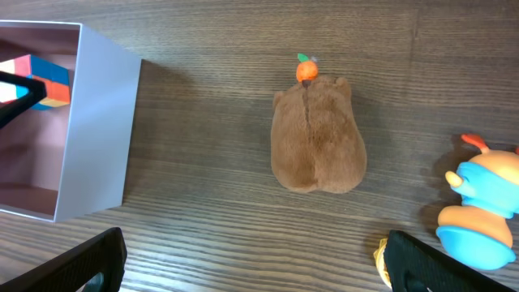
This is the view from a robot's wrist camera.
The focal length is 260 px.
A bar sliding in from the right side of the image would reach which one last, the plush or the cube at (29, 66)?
the cube
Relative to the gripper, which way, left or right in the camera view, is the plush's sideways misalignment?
right
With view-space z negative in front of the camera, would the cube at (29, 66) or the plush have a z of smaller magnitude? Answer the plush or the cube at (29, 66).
the plush
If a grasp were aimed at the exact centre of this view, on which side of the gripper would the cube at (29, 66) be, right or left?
left
